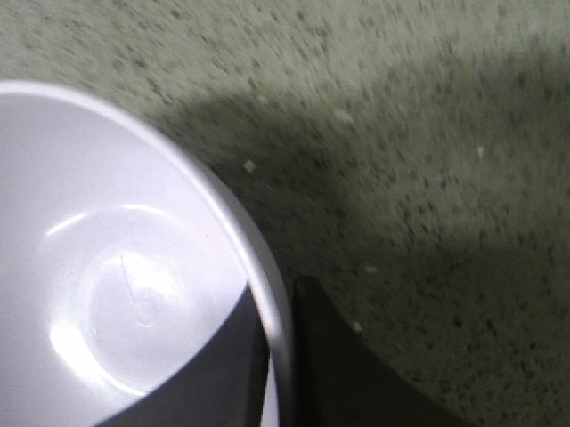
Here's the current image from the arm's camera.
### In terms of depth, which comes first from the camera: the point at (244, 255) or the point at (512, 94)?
The point at (244, 255).

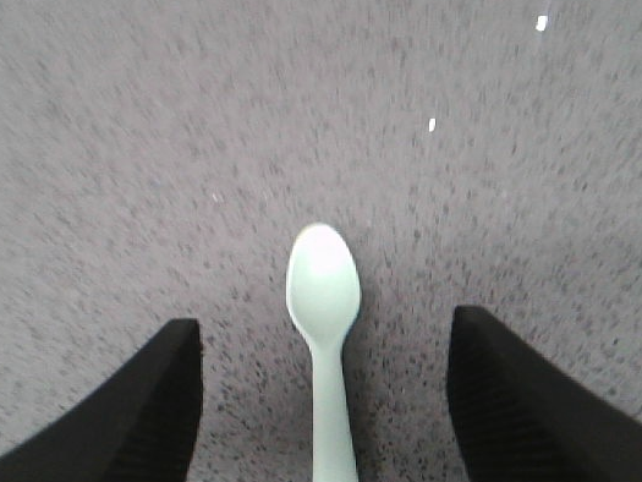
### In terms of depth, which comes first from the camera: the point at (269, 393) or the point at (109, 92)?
The point at (269, 393).

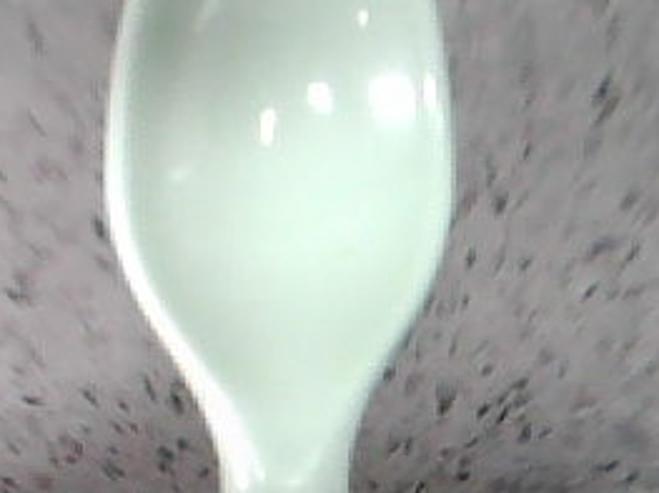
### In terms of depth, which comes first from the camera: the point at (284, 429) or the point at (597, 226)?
The point at (284, 429).

